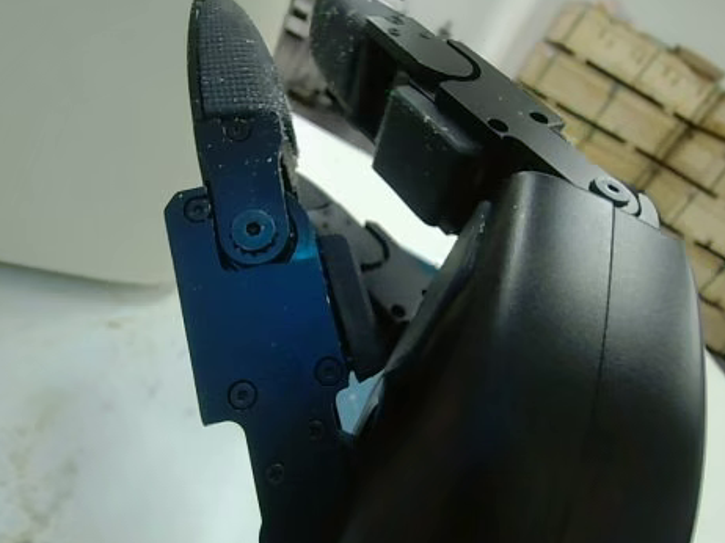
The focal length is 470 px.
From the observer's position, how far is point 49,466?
159 millimetres

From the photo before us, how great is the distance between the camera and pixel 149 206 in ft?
0.726

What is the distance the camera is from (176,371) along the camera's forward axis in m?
0.211

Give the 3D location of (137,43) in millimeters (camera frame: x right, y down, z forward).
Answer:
(-84, -85, 181)

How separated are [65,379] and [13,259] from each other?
0.235ft

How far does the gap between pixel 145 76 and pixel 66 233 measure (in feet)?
0.269

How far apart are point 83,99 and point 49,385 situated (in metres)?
0.111

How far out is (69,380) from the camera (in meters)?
0.186

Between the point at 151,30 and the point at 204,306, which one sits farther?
the point at 151,30

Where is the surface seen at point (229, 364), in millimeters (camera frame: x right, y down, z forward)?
(-19, 14, 69)

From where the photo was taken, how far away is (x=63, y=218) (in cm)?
21.4

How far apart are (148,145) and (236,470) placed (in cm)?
14.0

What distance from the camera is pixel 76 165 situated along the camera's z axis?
0.663 ft

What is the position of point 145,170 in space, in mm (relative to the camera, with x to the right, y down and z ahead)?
(-95, -44, 211)

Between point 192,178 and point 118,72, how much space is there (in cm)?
5.0

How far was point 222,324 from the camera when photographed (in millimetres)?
70

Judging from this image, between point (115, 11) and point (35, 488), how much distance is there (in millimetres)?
165

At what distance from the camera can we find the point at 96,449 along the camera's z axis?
0.170 metres

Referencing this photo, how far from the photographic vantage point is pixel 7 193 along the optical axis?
0.201 meters
